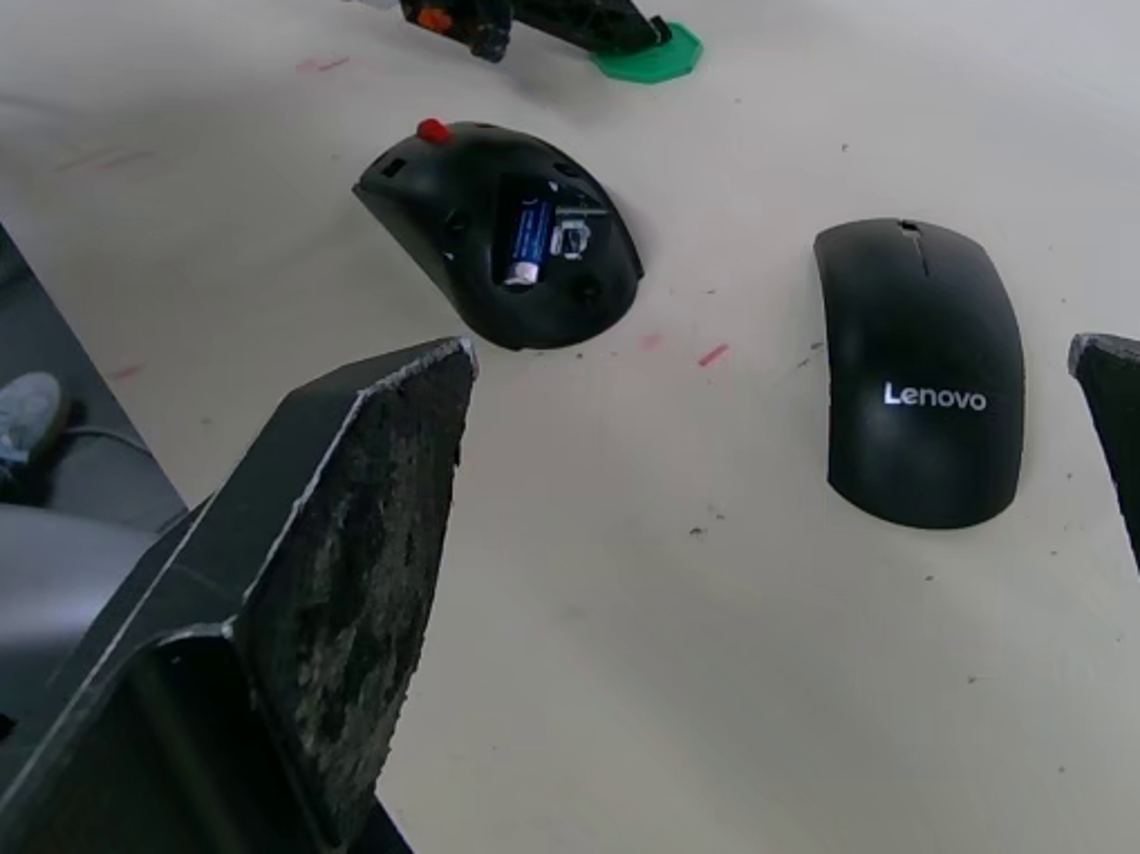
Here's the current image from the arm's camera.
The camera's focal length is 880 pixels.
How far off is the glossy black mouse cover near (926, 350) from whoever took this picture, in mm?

about 234 millimeters

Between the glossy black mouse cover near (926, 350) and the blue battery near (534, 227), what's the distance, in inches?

about 4.6 inches

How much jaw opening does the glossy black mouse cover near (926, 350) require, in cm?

about 5.3 centimeters

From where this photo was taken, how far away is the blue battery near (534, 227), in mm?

about 260 millimeters

